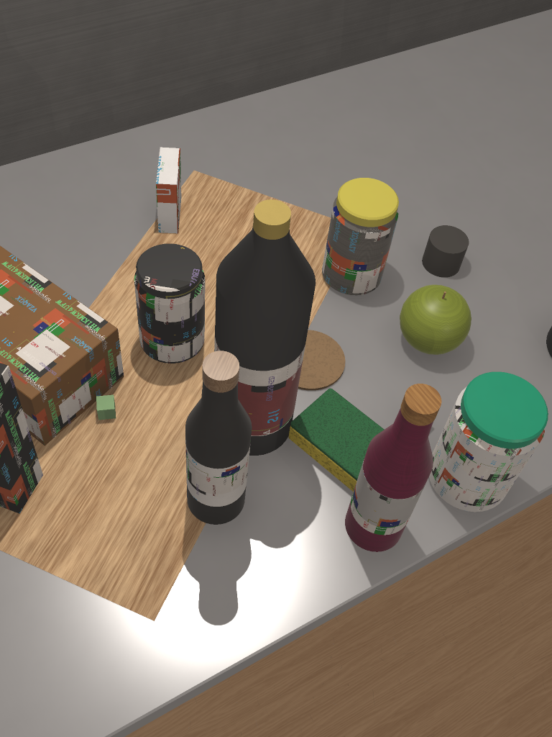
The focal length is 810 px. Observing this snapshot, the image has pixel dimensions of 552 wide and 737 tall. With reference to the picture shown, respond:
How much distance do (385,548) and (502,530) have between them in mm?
1081

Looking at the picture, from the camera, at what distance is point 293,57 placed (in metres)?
1.307

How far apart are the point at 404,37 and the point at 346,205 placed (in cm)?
62.7

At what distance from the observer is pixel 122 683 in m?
0.728

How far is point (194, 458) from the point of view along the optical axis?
0.736m

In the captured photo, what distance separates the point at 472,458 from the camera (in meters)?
0.779

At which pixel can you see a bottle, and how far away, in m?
(218, 444), 0.708 m

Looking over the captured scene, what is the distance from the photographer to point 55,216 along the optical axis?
106.9 centimetres

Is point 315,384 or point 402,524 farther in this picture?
point 315,384

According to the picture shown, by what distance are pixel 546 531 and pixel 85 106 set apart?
1319 mm

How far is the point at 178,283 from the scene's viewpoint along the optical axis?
0.845m

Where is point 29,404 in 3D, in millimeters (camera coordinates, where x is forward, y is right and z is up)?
(805, -244, -35)

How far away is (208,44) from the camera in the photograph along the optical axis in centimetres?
120.3

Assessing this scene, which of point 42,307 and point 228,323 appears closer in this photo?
point 228,323

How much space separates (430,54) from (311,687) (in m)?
1.180

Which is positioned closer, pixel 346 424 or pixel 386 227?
pixel 346 424

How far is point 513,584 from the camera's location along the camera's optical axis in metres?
1.736

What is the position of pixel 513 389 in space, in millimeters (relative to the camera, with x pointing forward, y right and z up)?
(780, 228, -20)
